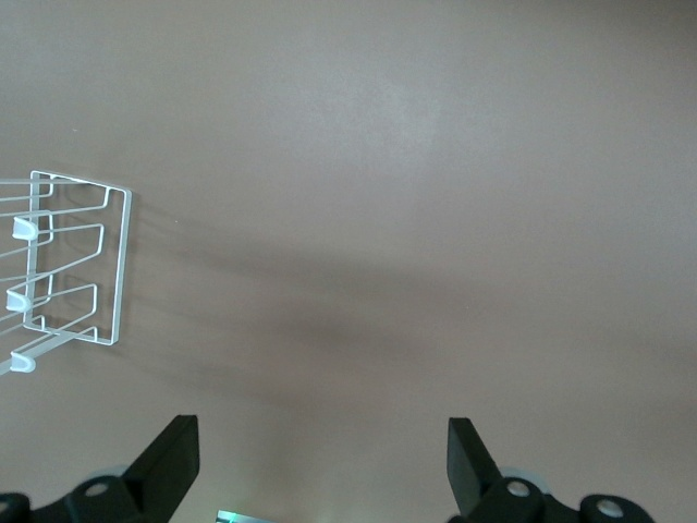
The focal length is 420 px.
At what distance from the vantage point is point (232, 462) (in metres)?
0.655

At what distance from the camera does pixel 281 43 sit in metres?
0.529

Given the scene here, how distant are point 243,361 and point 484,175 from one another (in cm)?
42.5

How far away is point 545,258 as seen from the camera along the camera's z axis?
56.6 centimetres

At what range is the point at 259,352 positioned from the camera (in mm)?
615

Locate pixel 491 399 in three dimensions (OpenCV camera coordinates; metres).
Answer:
(0.203, 0.193, 0.610)

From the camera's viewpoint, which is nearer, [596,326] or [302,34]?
[302,34]

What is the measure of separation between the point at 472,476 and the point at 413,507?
624 mm

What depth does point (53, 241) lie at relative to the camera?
59.8cm

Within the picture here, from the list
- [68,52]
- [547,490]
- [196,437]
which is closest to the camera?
[196,437]

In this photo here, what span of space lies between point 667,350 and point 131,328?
0.765 meters

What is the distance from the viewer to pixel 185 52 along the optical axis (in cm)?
53.8

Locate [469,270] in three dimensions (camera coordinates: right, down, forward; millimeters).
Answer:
(160, 6, 574)

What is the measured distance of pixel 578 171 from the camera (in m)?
0.541

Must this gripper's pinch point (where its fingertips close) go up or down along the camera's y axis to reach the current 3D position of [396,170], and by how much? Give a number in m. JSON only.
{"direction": "up", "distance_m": 0.187}

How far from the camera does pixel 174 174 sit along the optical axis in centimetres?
57.0

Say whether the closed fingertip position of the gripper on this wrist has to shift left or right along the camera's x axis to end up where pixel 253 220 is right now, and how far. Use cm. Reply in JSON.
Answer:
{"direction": "left", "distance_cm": 12.5}

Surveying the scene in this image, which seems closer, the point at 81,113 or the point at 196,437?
the point at 196,437

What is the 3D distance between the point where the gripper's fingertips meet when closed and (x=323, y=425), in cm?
50.2

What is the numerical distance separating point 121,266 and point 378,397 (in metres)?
0.415

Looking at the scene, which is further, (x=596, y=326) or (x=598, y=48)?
(x=596, y=326)

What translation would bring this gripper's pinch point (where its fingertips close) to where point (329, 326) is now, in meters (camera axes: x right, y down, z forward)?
(-0.022, 0.023, 0.437)

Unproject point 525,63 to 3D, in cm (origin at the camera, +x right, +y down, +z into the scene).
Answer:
(21.5, -25.1, 51.9)

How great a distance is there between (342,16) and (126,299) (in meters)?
0.485

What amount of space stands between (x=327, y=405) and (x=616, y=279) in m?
0.442

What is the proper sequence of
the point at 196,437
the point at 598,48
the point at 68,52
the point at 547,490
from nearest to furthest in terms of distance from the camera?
the point at 196,437
the point at 598,48
the point at 68,52
the point at 547,490

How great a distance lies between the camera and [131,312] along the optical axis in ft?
2.013
